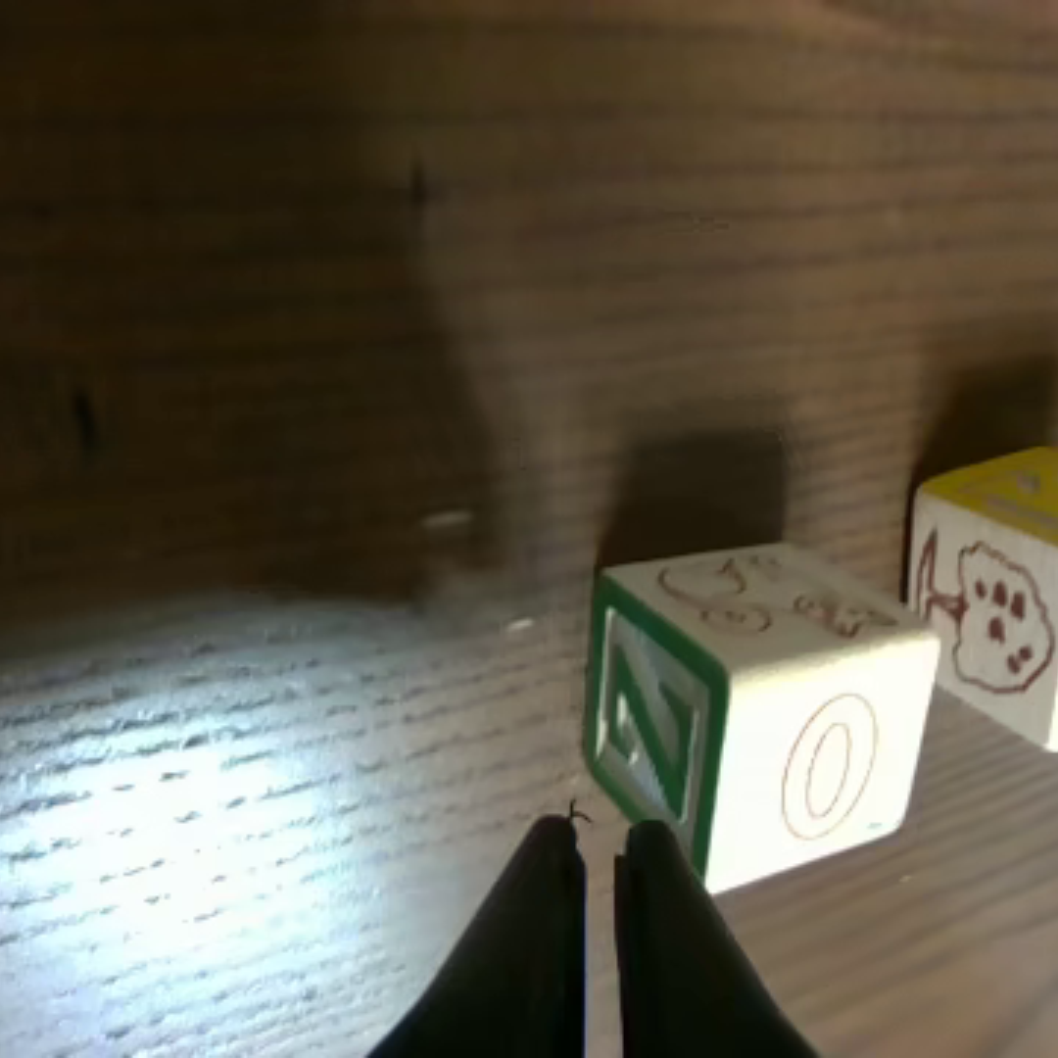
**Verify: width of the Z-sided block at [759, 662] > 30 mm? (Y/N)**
Y

